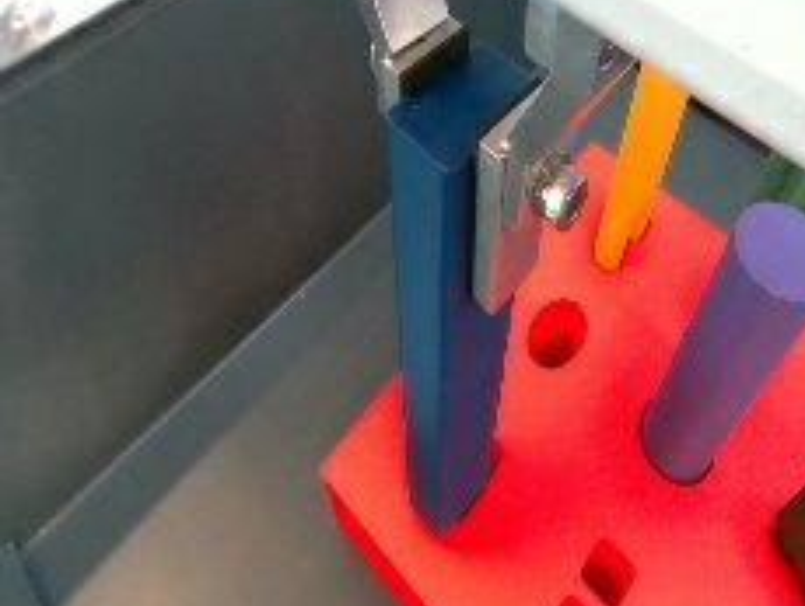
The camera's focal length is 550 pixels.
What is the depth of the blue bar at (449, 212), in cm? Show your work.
Physical size: about 14.1 cm
Opposite edges: (420, 507), (466, 54)
Size in the image = sqrt((466 - 420)^2 + (507 - 54)^2) = 455 px
Distance = focal length * physical size / size in the image = 550 * 14.1 / 455 = 17.0 cm
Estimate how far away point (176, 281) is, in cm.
29.8
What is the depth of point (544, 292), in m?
0.294
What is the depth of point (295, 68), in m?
0.309
